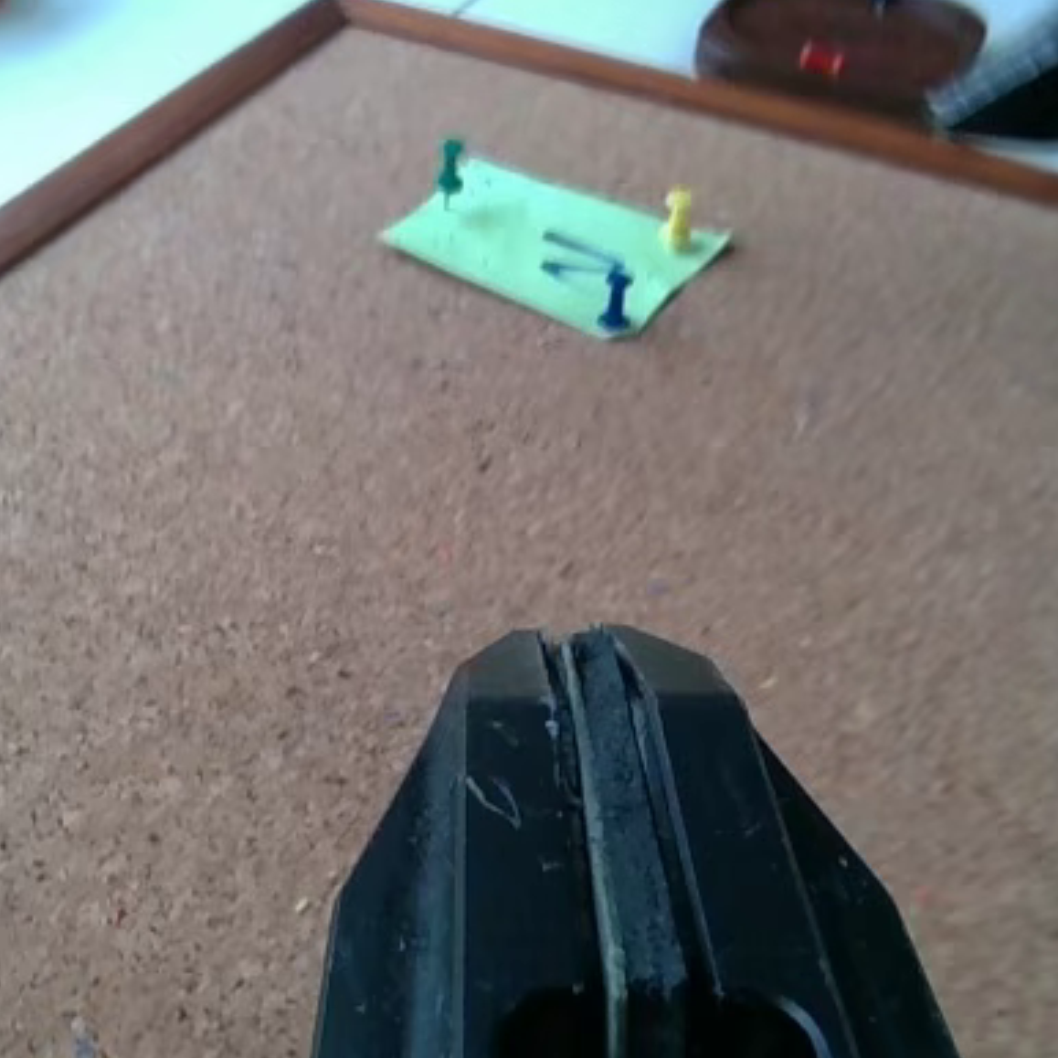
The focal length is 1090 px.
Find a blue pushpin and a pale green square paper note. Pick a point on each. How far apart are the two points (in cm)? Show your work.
Blue pushpin: at (620, 278), depth ~ 24.3 cm
Pale green square paper note: at (522, 237), depth ~ 27.2 cm
Offset in the image plane ~ 2.8 cm
Depth offset = 27.2 - 24.3 = 2.9 cm
Distance = sqrt(offset in the image plane**2 + depth offset**2) = sqrt(2.8**2 + 2.9**2) = 4.0 cm
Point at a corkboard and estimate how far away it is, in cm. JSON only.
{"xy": [17, 703], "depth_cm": 17.9}
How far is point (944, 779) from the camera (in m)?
0.17
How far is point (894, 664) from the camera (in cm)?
19.0
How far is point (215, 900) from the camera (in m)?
0.16
